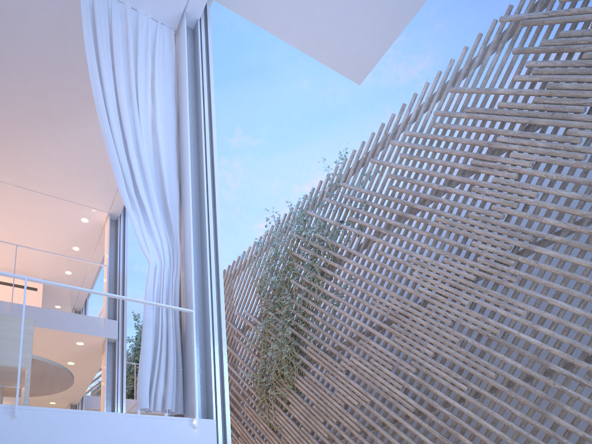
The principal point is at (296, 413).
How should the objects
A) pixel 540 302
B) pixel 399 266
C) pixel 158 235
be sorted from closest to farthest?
1. pixel 158 235
2. pixel 540 302
3. pixel 399 266

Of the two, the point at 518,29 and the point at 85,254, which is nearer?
the point at 518,29

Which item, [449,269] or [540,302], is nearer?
[540,302]

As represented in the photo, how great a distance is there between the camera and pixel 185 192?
238cm

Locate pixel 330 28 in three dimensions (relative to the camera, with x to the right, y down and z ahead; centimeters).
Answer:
(22, -243, 300)

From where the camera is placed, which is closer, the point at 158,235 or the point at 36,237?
the point at 158,235

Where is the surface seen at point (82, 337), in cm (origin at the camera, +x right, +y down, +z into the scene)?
(-169, -60, 377)

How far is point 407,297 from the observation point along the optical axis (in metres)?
3.57

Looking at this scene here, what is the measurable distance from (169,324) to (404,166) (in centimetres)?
252

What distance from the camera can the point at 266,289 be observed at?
501 cm

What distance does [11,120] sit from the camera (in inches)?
126

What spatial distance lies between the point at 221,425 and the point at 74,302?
4.29 m

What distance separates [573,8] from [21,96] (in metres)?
3.39

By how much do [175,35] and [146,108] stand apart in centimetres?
65

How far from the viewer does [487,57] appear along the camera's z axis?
3251mm

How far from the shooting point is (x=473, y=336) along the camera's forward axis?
14.6ft

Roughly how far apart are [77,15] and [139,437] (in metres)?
2.47

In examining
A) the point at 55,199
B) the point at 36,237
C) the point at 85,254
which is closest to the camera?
the point at 55,199

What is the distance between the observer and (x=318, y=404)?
4132 mm

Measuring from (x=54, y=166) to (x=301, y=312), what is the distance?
2.28 meters

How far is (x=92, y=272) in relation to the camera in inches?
194

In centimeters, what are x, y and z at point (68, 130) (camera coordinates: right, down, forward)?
(-158, -196, 330)

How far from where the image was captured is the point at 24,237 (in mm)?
4331
